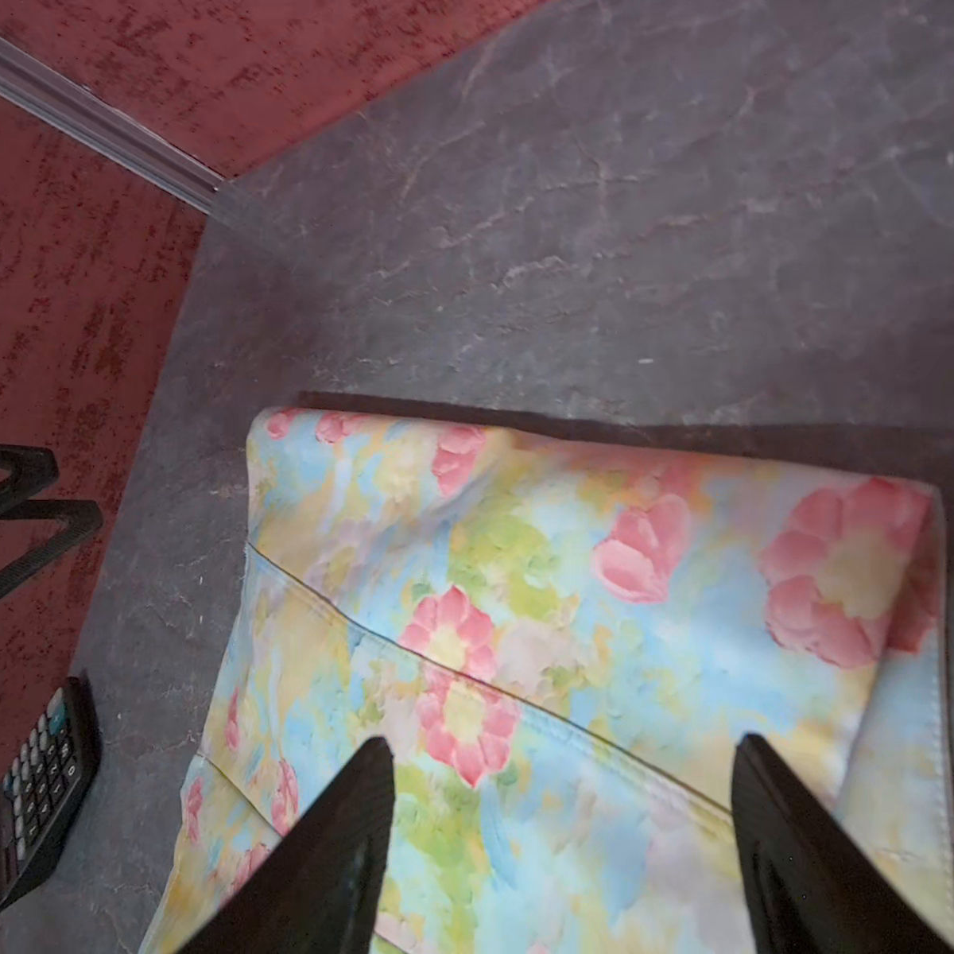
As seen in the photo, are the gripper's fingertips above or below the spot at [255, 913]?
Above.
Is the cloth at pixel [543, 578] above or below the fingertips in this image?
Above.
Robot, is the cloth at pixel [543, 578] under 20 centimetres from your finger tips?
Yes.
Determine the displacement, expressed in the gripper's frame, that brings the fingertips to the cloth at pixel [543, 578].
Left by 0.5 centimetres, down by 3.2 centimetres and forward by 9.3 centimetres.
